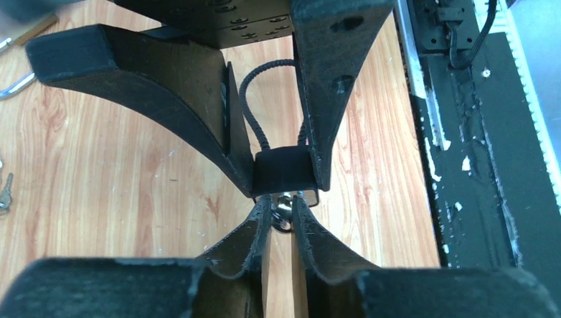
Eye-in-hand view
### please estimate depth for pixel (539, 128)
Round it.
~31 centimeters.

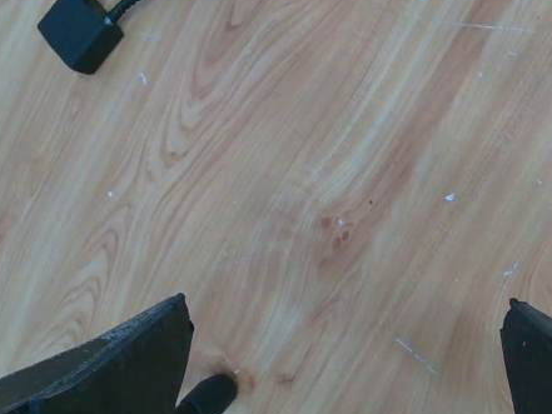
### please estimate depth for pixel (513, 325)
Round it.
~13 centimeters.

